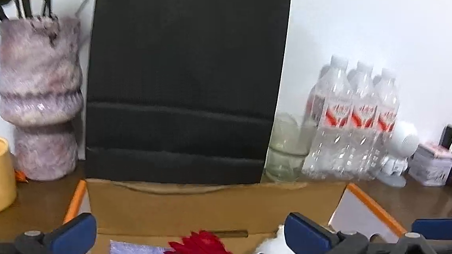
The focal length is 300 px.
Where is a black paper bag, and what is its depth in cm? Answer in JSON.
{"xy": [185, 75], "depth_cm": 37.5}
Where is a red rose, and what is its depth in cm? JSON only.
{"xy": [202, 247], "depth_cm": 25.3}
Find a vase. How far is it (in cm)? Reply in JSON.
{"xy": [40, 95], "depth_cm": 35.6}
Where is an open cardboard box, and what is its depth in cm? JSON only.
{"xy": [216, 202], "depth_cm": 32.8}
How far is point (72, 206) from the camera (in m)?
0.250
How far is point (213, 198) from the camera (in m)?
0.326
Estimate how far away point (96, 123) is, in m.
0.385
